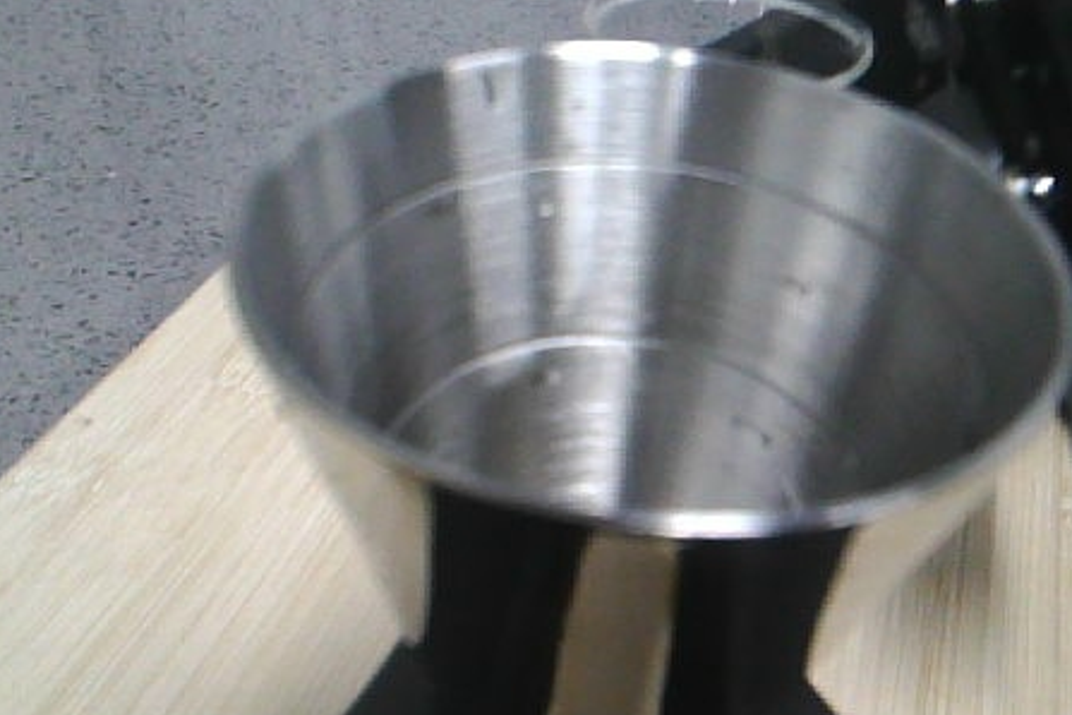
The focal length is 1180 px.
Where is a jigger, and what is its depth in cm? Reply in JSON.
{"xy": [653, 341], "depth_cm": 10.5}
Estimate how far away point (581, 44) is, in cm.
9.4
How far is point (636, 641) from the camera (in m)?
0.064
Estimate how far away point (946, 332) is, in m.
0.086
